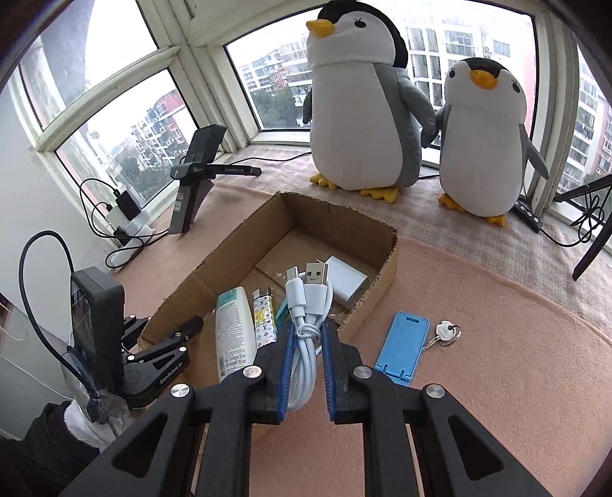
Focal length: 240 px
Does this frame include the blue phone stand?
Yes
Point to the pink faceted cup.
Not found
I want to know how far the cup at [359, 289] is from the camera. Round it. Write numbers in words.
Not visible
